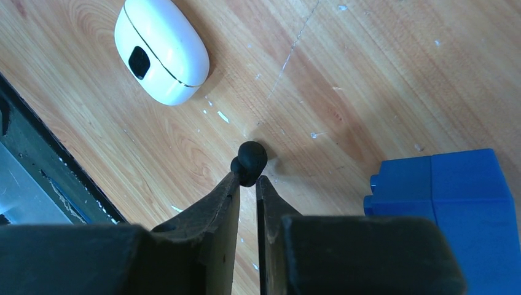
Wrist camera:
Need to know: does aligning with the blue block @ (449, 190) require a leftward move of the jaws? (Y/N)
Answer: N
